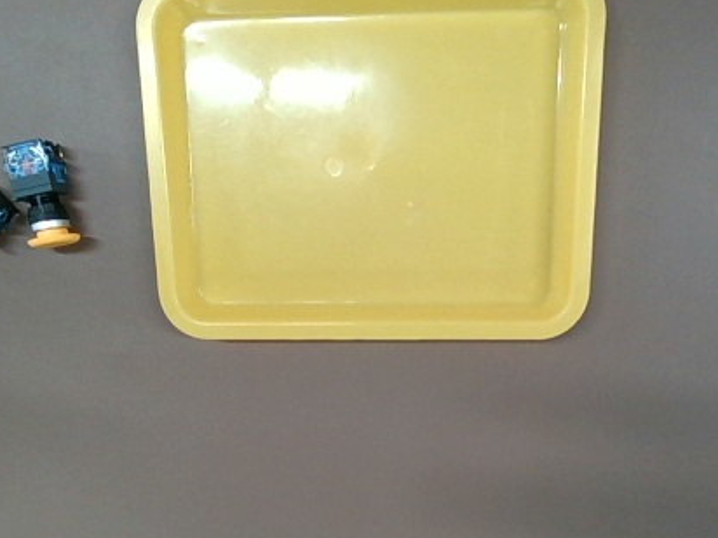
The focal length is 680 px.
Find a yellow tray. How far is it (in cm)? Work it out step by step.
Location: (373, 150)
Opposite edges: (147, 150), (598, 150)
Size in the image = 598 − 147 = 451 px
Actual size ≈ 33.6 cm
Depth = focal length × actual size ÷ size in the image = 680 × 33.6 ÷ 451 = 50.7 cm
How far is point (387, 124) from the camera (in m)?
0.52
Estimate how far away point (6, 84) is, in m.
0.53
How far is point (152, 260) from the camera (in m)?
0.56
